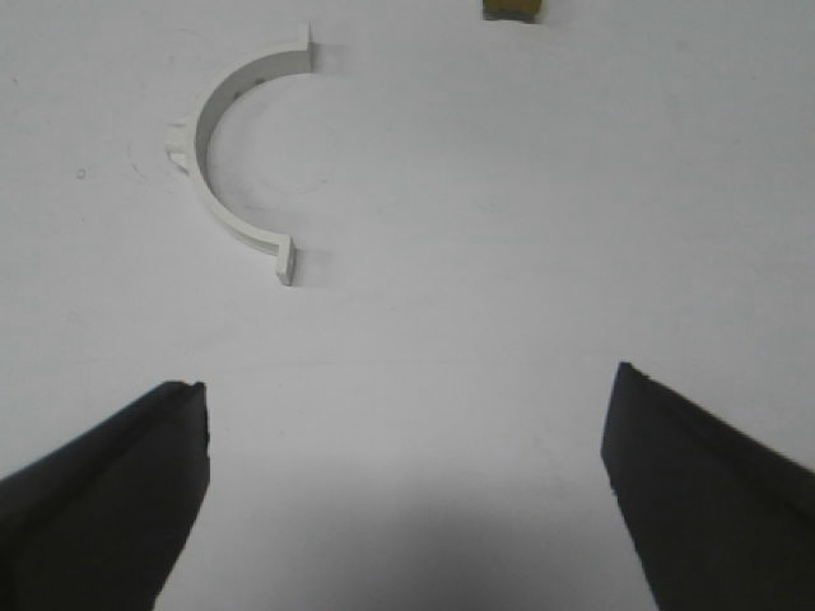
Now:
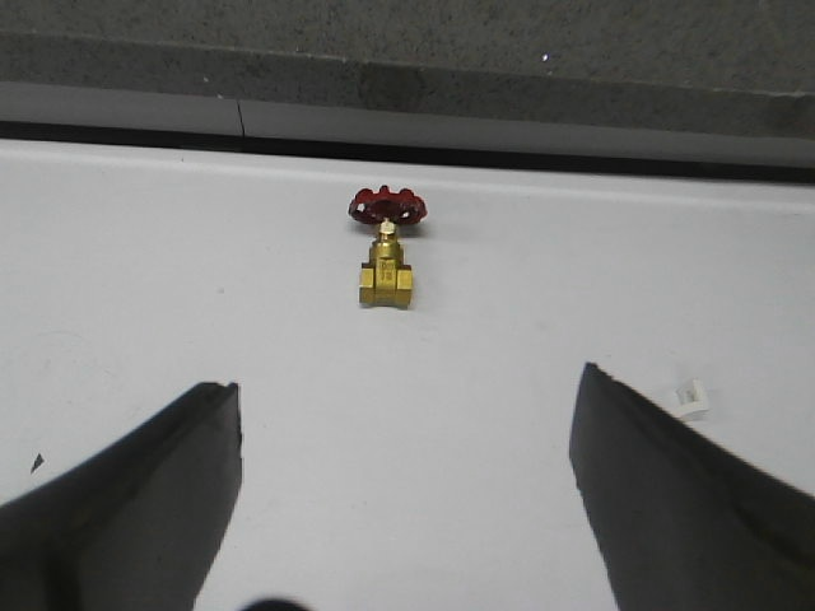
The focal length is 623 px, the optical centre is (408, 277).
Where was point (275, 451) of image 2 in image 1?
[402, 151]
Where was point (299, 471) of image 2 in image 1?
[426, 170]
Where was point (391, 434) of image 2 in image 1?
[518, 142]
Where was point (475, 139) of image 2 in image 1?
out of view
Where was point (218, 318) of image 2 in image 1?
[338, 23]
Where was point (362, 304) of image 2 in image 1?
[485, 16]
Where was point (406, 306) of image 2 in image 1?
[533, 17]
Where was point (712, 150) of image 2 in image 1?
out of view
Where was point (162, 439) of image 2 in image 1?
on the gripper
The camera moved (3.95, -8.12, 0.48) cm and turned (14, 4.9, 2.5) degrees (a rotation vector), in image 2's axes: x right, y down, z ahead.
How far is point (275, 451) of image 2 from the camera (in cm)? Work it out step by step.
Match in image 1: (402, 151)
Lens distortion: small
Corrected for the turn = (402, 151) rotated by (-14, -4.9, -2.5) degrees = (347, 306)
Parallax in y = 306 - 451 = -145 px
Pixels from centre = 306 - 277 = 29 px
Depth = (focal length × move down - pixels from centre × move ahead) / parallax = (623 × (-8.12) - 29 × 0.48) / (-145) = (-5058.76 - 13.92) / (-145) = -5072.68 / (-145) = 35.0 cm
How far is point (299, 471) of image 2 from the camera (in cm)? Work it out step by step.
Match in image 1: (426, 170)
Lens distortion: small
Corrected for the turn = (426, 170) rotated by (-14, -4.9, -2.5) degrees = (371, 324)
Parallax in y = 324 - 471 = -147 px
Pixels from centre = 324 - 277 = 47 px
Depth = (focal length × move down - pixels from centre × move ahead) / parallax = (623 × (-8.12) - 47 × 0.48) / (-147) = (-5058.76 - 22.56) / (-147) = -5081.32 / (-147) = 34.6 cm
